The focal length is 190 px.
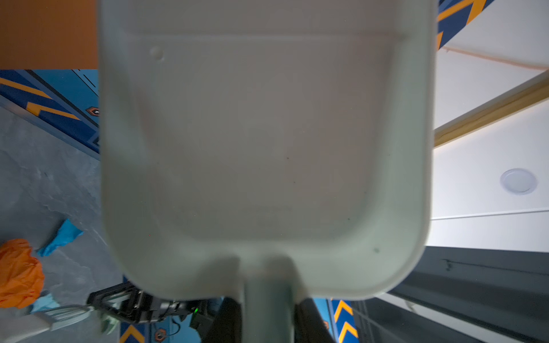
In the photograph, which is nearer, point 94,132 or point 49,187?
point 49,187

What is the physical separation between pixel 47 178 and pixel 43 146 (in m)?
0.07

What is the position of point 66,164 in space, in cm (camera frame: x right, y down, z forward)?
(-52.3, -0.9, 50.0)

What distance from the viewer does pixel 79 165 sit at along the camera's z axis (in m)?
0.54

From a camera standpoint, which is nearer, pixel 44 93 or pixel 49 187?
pixel 44 93

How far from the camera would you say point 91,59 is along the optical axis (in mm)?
352

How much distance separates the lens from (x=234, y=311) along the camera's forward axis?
2.81 inches

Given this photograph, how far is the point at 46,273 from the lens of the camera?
0.43m

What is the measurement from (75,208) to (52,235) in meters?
0.09

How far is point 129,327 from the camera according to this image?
0.73 meters

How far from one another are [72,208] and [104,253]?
0.20 meters

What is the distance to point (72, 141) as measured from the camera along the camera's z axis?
52.6 cm

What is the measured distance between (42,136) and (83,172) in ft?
0.48

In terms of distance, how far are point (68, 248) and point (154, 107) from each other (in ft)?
2.14

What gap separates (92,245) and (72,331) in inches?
7.62

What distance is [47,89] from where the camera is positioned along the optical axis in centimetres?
39.6

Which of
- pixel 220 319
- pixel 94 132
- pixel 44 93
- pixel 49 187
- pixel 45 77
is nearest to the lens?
pixel 220 319

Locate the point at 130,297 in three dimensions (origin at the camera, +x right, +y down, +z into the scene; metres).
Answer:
(-0.260, 0.230, 0.364)

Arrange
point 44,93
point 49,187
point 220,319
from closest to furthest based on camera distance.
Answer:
point 220,319
point 44,93
point 49,187

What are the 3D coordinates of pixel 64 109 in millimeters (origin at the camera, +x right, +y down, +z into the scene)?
(-481, -131, 454)

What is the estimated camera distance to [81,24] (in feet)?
0.97

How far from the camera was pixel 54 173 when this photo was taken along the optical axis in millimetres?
463

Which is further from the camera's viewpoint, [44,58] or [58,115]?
[58,115]
